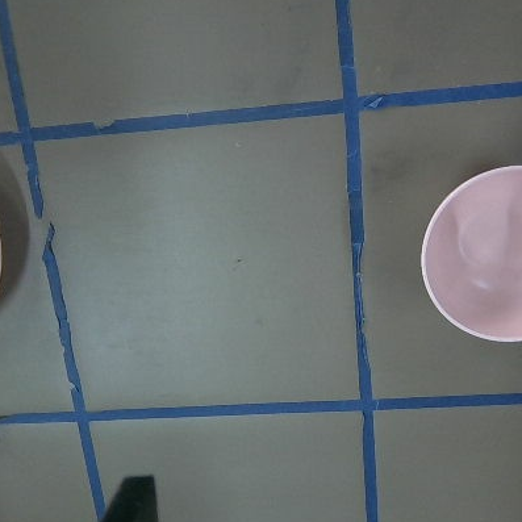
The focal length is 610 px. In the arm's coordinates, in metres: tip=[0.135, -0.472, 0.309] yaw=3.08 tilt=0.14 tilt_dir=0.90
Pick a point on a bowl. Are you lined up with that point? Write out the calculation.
Bowl: pixel (513, 253)
Spot straight below the gripper: (344, 253)
Gap right in the picture ≈ 0.123 m
Gap up in the picture ≈ 0.001 m
Picture right, in the arm's axes = (cos(yaw), sin(yaw)) = (cos(3.08), sin(3.08)) = (-0.998, 0.062)
Picture up, in the arm's axes = (-sin(yaw), cos(yaw)) = (-0.062, -0.998)
Move = gap right * picture right + gap up * picture up = 0.123 * (-0.998, 0.062) + 0.001 * (-0.062, -0.998) = (-0.123, 0.007) m
New position = tip + move = (0.135, -0.472) + (-0.123, 0.007) = (0.012, -0.465) m
Length of the move = sqrt((-0.123)^2 + 0.007^2) = 0.123 m
Lined up (within 0.02 m)? 0.123 >= 0.02, so no
